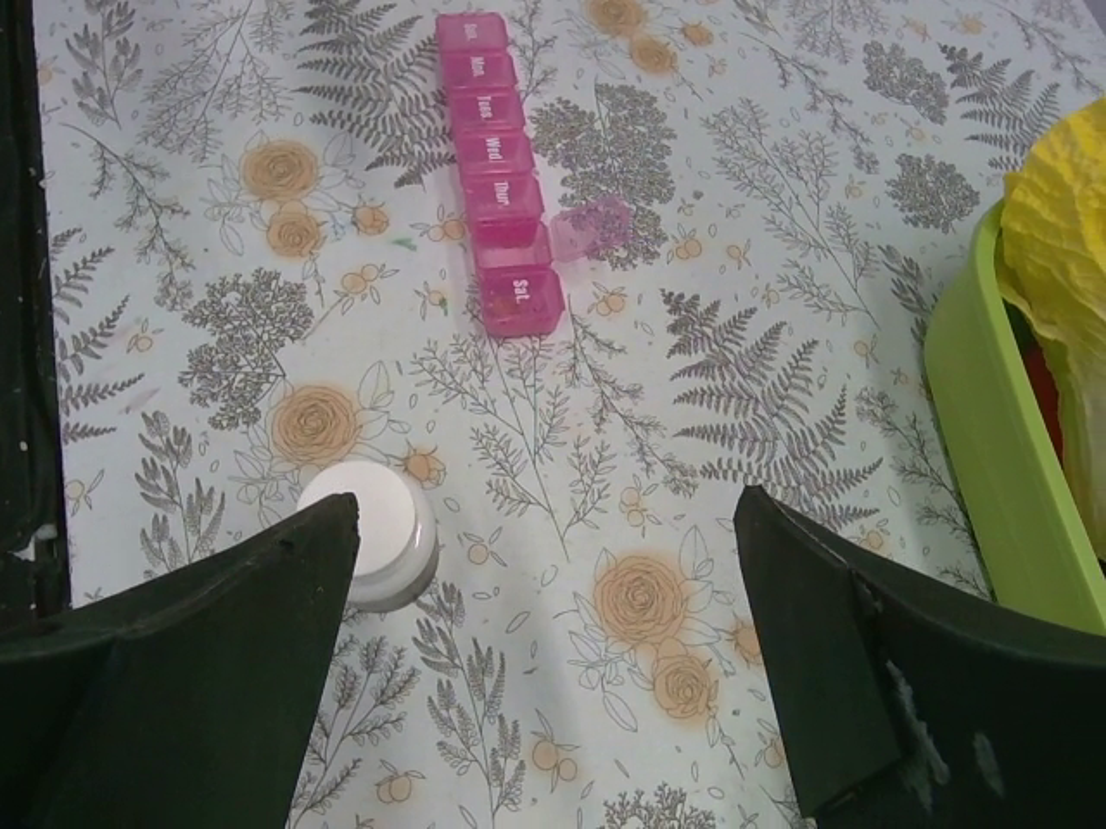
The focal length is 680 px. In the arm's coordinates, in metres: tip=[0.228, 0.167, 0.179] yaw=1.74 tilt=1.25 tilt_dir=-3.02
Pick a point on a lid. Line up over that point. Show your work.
Lid: at (386, 518)
Where the gripper would land: (497, 600)
Gap right in the picture ≈ -0.042 m
Gap up in the picture ≈ 0.014 m
Picture right, in the arm's axes = (cos(yaw), sin(yaw)) = (cos(1.74), sin(1.74)) = (-0.168, 0.986)
Picture up, in the arm's axes = (-sin(yaw), cos(yaw)) = (-0.986, -0.168)
Move = gap right * picture right + gap up * picture up = -0.042 * (-0.168, 0.986) + 0.014 * (-0.986, -0.168) = (-0.007, -0.044) m
Target = tip + move = (0.228, 0.167) + (-0.007, -0.044) = (0.221, 0.123) m
Length of the move = sqrt((-0.007)^2 + (-0.044)^2) = 0.045 m
Lined up already (within 0.02 m)? 0.045 >= 0.02, so no
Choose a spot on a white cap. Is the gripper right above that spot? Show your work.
White cap: at (398, 553)
Where the gripper would land: (497, 600)
Gap right in the picture ≈ -0.038 m
Gap up in the picture ≈ 0.003 m
Picture right, in the arm's axes = (cos(yaw), sin(yaw)) = (cos(1.74), sin(1.74)) = (-0.168, 0.986)
Picture up, in the arm's axes = (-sin(yaw), cos(yaw)) = (-0.986, -0.168)
Move = gap right * picture right + gap up * picture up = -0.038 * (-0.168, 0.986) + 0.003 * (-0.986, -0.168) = (0.003, -0.038) m
Target = tip + move = (0.228, 0.167) + (0.003, -0.038) = (0.231, 0.129) m
Length of the move = sqrt(0.003^2 + (-0.038)^2) = 0.038 m
Lined up (within 0.02 m)? 0.038 >= 0.02, so no
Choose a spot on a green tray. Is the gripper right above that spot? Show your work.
Green tray: at (1030, 534)
Where the gripper would land: (497, 600)
Gap right in the picture ≈ 0.221 m
Gap up in the picture ≈ 0.024 m
Picture right, in the arm's axes = (cos(yaw), sin(yaw)) = (cos(1.74), sin(1.74)) = (-0.168, 0.986)
Picture up, in the arm's axes = (-sin(yaw), cos(yaw)) = (-0.986, -0.168)
Move = gap right * picture right + gap up * picture up = 0.221 * (-0.168, 0.986) + 0.024 * (-0.986, -0.168) = (-0.061, 0.214) m
Target = tip + move = (0.228, 0.167) + (-0.061, 0.214) = (0.167, 0.381) m
Length of the move = sqrt((-0.061)^2 + 0.214^2) = 0.223 m
Lined up (within 0.02 m)? 0.223 >= 0.02, so no
